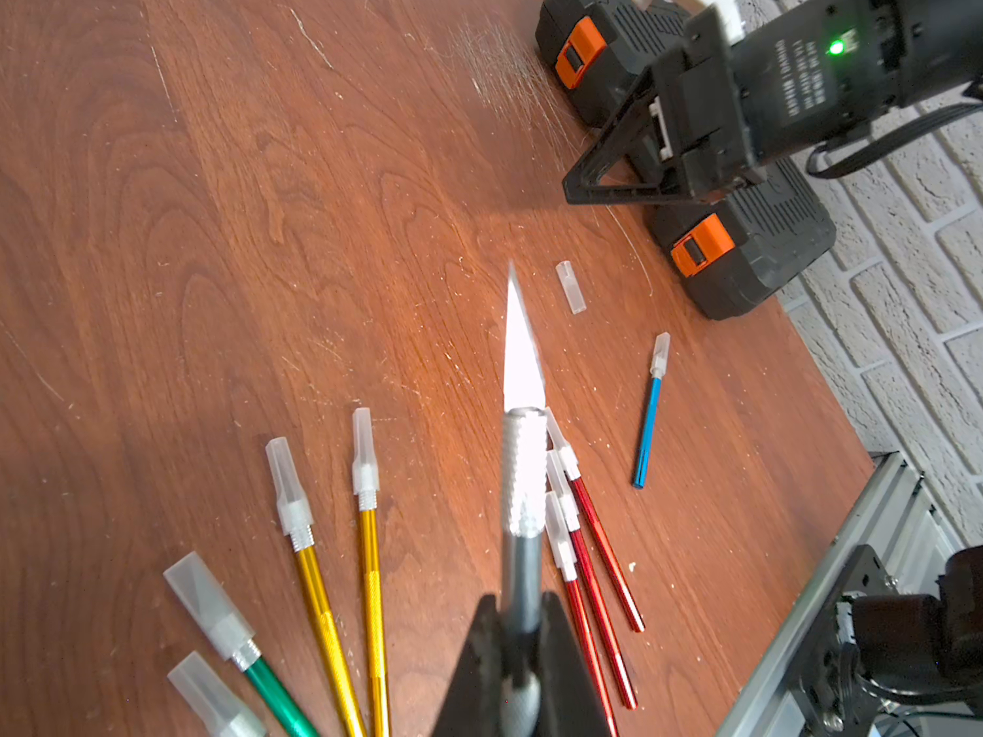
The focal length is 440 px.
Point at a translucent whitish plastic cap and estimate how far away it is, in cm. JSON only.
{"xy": [206, 601], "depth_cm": 17.4}
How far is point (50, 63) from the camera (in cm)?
22.7
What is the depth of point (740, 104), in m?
0.195
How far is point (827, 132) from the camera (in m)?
0.205
